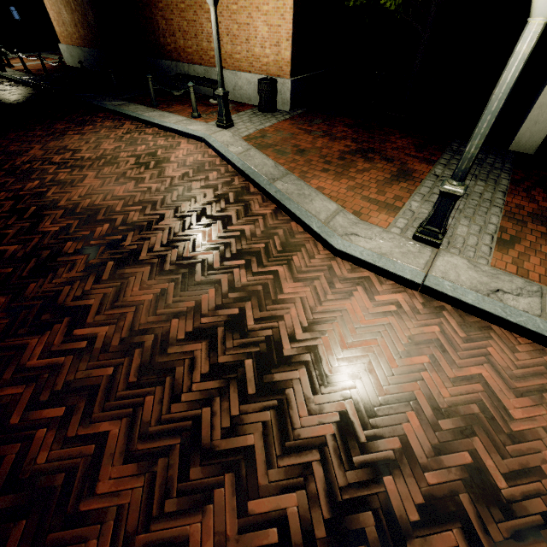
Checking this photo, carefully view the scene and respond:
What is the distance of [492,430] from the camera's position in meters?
2.38

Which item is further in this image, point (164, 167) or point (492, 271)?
point (164, 167)

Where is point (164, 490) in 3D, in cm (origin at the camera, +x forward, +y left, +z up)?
(206, 82, -163)

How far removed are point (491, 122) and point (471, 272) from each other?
1.75 meters

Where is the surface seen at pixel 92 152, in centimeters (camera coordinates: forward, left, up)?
(661, 437, 292)

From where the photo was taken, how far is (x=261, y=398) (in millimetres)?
2543

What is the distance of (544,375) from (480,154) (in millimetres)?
5815

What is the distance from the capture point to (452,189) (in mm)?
3443

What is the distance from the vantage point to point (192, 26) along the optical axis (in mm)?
9297

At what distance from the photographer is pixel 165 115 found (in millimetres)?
8328

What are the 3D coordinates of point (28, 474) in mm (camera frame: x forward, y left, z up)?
(2111, 1890, -1554)

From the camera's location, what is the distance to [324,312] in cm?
327

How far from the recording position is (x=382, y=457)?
2223 millimetres

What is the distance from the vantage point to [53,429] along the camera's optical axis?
7.66 feet

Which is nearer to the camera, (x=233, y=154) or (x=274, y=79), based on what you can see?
(x=233, y=154)

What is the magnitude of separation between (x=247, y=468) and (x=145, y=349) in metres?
1.54

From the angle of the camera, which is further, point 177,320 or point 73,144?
point 73,144

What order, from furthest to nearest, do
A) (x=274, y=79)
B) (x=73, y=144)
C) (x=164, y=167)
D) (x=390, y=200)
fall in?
(x=274, y=79)
(x=73, y=144)
(x=164, y=167)
(x=390, y=200)

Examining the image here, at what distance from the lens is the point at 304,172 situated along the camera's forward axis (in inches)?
225

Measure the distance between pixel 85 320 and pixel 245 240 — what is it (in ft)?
7.56

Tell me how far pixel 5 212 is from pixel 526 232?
28.2ft

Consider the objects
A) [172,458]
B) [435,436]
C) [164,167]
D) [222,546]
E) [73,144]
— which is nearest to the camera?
[222,546]

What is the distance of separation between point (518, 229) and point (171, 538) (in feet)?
19.0
